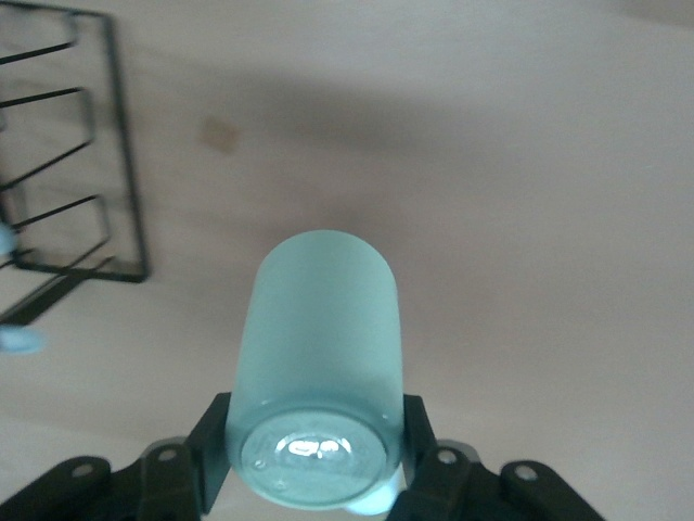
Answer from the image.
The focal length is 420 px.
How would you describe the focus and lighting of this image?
The image is somewhat soft and blurry, with muted lighting and diffuse shadows on the pale surface.
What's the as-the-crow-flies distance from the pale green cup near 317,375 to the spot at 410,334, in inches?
Approximately 12.3 in.
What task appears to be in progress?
Grasping or moving a cup
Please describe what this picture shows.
A black gripper holds a pale blue-green cup with a clear-looking base above a pale surface, with part of a black wire rack visible at the upper left.
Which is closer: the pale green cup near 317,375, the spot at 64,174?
The pale green cup near 317,375.
